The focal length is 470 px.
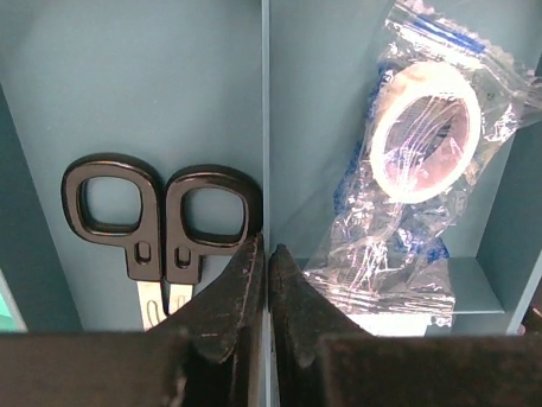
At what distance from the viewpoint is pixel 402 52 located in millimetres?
126

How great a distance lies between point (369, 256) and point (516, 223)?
0.158ft

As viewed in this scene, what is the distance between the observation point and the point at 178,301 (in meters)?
0.177

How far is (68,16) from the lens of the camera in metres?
0.124

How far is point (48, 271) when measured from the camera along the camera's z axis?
0.174 meters

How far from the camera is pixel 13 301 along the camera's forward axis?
158 millimetres

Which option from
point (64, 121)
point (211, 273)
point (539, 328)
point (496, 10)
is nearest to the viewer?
point (496, 10)

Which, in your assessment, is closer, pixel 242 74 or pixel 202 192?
pixel 242 74

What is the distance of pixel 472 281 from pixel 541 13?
0.305 feet

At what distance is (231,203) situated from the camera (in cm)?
15.8

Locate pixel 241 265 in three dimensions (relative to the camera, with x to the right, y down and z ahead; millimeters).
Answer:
(-8, 16, 119)

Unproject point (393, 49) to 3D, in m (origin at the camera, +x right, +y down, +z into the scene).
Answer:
(0.033, -0.042, 0.126)

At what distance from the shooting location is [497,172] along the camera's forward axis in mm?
154

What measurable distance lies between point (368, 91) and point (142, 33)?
2.58 inches

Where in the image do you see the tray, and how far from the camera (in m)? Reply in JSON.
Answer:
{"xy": [116, 59], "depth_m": 0.131}

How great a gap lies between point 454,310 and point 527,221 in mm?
40

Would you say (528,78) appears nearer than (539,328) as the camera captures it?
Yes

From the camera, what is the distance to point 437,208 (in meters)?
0.150
